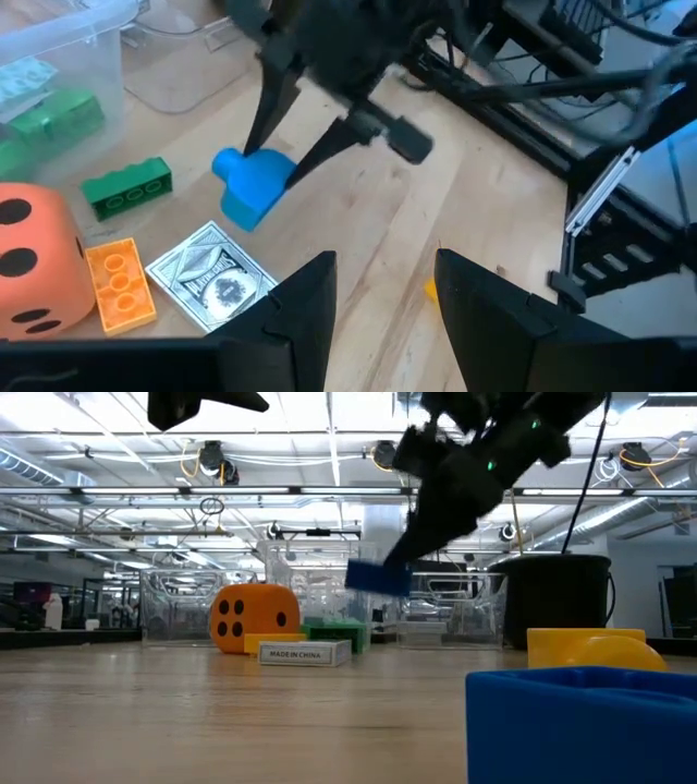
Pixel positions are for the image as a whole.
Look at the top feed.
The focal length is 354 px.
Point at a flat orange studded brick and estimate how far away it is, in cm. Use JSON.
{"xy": [115, 282], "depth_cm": 25.3}
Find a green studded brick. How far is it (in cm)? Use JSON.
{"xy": [130, 184], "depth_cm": 28.6}
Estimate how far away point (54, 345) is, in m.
0.04
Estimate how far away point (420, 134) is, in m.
0.24
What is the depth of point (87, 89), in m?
0.26
